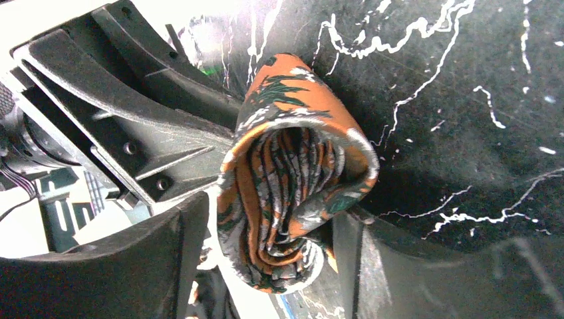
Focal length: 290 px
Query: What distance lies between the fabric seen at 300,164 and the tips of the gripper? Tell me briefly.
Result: Right now, the fabric seen at 300,164 is 2 in from the gripper tips.
